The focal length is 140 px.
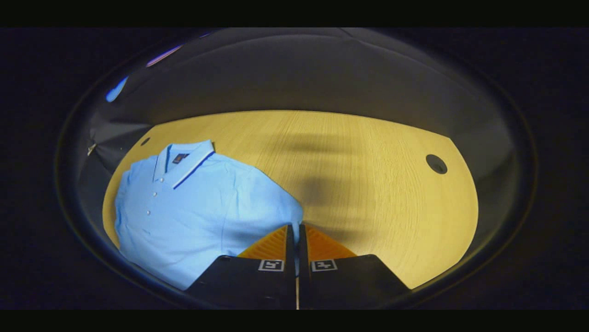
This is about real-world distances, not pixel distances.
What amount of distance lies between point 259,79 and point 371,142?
0.261 m

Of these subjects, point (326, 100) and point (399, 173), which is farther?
point (326, 100)

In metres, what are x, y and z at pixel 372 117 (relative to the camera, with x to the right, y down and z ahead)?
(0.195, -0.168, 0.273)

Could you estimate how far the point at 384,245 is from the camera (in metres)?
0.128

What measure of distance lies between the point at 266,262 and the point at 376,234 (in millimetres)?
142

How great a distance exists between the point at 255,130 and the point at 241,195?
15.1cm

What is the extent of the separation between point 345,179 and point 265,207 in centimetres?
11.5

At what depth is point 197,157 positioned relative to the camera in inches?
7.91

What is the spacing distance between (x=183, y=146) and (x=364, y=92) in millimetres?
416

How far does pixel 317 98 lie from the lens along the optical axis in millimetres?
251

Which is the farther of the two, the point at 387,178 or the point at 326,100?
the point at 326,100

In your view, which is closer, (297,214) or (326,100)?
(297,214)

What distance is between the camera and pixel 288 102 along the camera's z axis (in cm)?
27.1

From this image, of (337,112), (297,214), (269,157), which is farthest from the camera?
(337,112)

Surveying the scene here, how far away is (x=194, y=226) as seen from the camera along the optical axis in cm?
14.3

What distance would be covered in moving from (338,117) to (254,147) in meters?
0.195

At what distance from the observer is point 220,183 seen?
0.182 meters

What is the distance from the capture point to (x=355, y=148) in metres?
0.217

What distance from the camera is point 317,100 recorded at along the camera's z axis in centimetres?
25.5

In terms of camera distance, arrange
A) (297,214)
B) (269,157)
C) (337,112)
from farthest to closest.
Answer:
1. (337,112)
2. (269,157)
3. (297,214)

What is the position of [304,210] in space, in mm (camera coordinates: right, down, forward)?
(12, 45, 164)

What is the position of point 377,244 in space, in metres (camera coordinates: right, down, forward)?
(0.105, 0.097, 0.131)

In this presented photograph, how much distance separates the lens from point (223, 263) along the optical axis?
0.199ft
